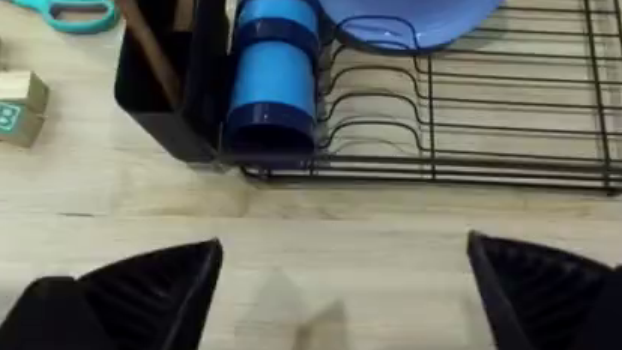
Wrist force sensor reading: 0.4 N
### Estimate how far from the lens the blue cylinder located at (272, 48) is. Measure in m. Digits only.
0.460

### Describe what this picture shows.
A gripper's two dark fingers reach over a pale wooden surface toward a black wire rack with blue dishware, beside a black holder, with wooden blocks and teal scissor handles at the left.

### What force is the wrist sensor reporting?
The wrist sensor is reporting 0.4 N.

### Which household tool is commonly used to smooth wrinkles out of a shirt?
A clothes iron

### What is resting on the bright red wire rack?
The wire rack is black, not red, and a blue dish is resting on it.

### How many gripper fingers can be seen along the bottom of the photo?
Two fingers

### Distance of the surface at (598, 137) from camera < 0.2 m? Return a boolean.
false

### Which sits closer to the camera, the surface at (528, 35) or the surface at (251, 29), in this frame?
surface at (251, 29)

